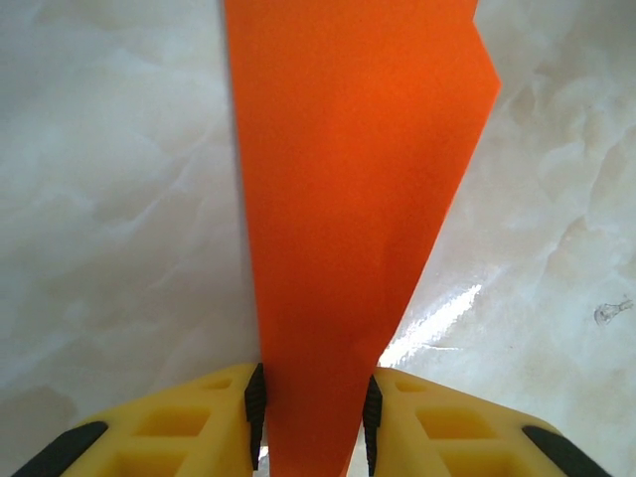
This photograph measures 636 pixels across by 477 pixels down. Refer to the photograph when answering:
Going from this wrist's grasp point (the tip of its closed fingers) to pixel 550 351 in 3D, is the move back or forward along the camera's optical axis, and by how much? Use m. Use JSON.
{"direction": "forward", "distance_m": 0.020}

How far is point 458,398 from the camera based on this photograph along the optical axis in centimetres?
7.3

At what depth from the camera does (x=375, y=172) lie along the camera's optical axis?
9.8cm

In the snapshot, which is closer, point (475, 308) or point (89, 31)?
point (89, 31)

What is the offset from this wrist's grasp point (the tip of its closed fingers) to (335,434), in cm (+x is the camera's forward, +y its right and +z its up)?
(0.6, 0.5, -1.5)

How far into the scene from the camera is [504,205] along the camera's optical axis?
107 mm

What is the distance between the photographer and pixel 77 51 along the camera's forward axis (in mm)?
83

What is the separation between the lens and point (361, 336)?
10.0 cm

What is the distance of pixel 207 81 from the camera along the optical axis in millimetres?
89

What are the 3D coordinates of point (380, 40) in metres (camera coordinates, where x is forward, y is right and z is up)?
(0.095, 0.017, 0.049)

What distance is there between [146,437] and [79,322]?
0.039 m

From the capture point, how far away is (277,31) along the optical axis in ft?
0.297

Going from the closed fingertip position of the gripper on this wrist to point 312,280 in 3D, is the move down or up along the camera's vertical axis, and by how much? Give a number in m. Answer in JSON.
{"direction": "up", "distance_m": 0.025}

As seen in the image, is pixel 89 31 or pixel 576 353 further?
pixel 576 353

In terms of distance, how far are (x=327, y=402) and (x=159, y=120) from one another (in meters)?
0.079

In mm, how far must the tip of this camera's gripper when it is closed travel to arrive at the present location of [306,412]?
10

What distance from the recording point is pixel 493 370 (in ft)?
0.361

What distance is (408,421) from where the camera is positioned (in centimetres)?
6.5

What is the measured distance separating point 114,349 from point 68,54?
65 millimetres

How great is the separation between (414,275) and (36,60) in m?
0.099

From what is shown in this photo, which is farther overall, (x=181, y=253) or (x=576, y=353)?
(x=576, y=353)

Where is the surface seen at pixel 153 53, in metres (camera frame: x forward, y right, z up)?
(0.086, -0.035, 0.042)

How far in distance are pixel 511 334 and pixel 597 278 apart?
3.3cm

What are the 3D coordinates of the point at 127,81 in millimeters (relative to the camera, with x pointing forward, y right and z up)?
(85, -40, 35)
